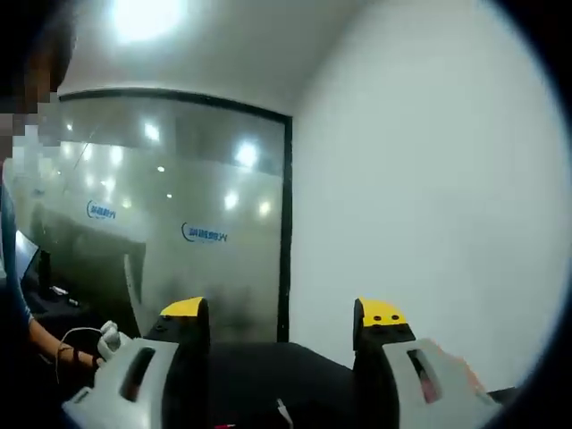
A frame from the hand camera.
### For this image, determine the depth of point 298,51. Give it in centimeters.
about 95.1 centimeters

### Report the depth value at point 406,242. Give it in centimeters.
about 39.8 centimeters

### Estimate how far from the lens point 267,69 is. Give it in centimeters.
about 107.9 centimeters

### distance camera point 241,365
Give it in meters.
about 0.457 meters

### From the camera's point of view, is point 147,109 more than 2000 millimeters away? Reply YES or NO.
NO

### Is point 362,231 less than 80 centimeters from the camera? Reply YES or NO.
YES

